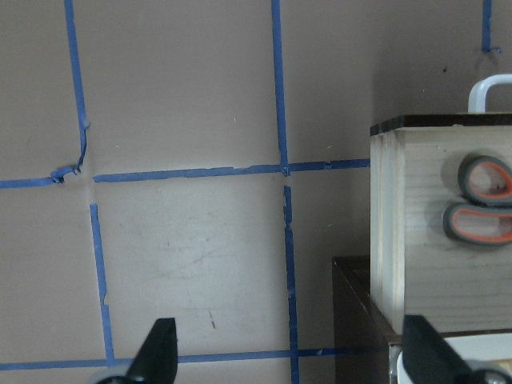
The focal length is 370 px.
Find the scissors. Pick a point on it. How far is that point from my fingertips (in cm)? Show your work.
Where the fingertips would meet: at (286, 326), depth ≈ 16.0 cm
Scissors: at (490, 206), depth ≈ 32.9 cm
Ahead = object depth - fingertip depth = 32.9 - 16.0 = 16.9 cm
Right of the fingertips ≈ 19.4 cm
Down from the fingertips ≈ -4.6 cm
Total distance = sqrt(ahead^2 + right^2 + down^2) = sqrt(16.9^2 + 19.4^2 + (-4.6)^2) = 26.1 cm
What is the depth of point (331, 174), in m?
0.453
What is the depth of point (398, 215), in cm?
30.1
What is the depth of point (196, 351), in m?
0.483
